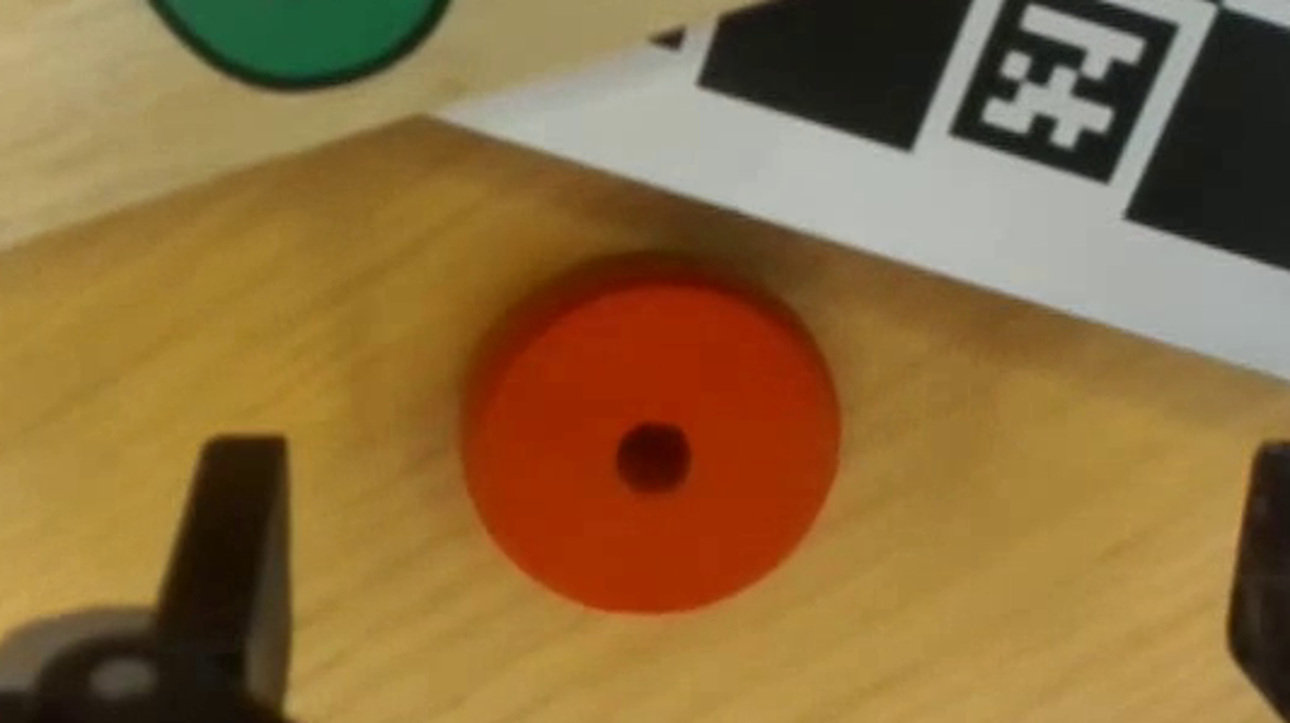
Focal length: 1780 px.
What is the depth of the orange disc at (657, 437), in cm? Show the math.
Physical size: about 3.6 cm
Endpoints: (463, 437), (841, 437)
Apparent size = 841 - 463 = 378 px
Distance from the camera = focal length * physical size / apparent size = 1780 * 3.6 / 378 = 17.0 cm
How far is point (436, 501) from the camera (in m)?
0.18
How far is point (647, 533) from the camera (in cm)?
17.4
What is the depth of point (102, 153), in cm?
14.7
